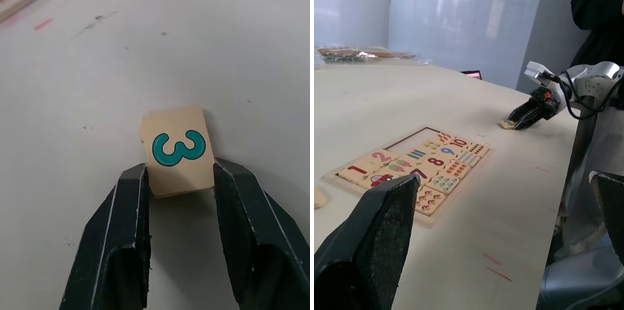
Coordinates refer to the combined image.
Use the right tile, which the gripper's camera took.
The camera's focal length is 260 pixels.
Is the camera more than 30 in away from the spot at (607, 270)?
no
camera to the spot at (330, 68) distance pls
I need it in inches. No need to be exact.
24 in
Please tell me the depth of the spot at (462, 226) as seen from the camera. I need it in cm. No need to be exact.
24 cm
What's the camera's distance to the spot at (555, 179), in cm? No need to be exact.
36 cm
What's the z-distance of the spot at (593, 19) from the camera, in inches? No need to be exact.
32 in
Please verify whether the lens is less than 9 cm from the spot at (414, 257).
no
